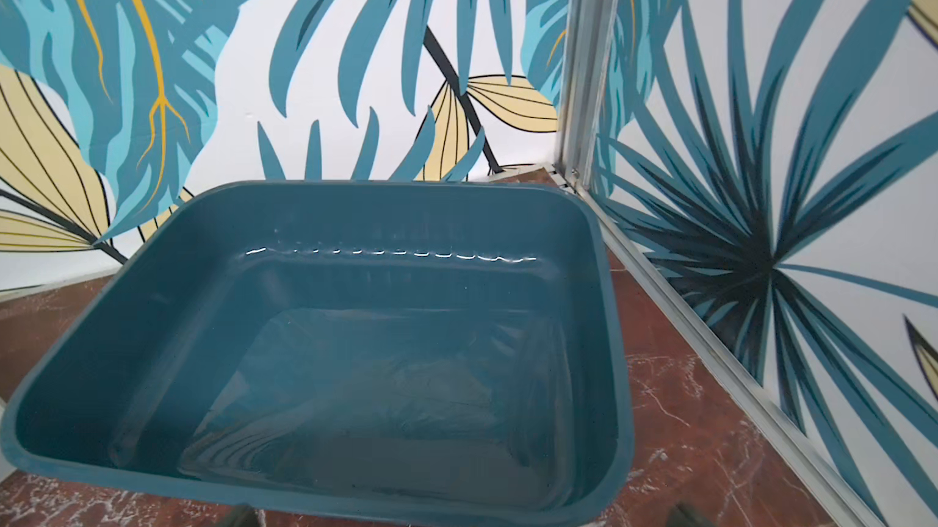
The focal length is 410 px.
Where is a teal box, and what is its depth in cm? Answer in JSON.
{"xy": [138, 343], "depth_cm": 30.8}
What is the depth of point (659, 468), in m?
0.26
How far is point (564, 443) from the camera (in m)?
0.27
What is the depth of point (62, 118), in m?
0.36
